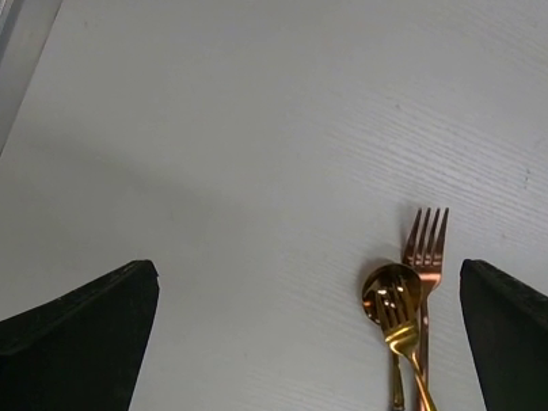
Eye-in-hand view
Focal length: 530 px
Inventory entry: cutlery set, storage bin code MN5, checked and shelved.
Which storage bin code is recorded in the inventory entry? The recorded storage bin code is MN5.
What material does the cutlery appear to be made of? Shiny metal, by its appearance
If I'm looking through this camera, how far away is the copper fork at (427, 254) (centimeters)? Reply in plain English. The depth is 33.6 cm.
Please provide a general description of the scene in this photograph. The photograph looks down at a pale, largely empty surface, with a few pieces of metallic-looking cutlery lying close together towards the lower right. Two forks and a spoon overlap one another there. Dark gripper fingers intrude at the lower left and right edges of the view.
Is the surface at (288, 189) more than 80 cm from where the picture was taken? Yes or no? no
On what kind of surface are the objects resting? A pale grey or white flat surface
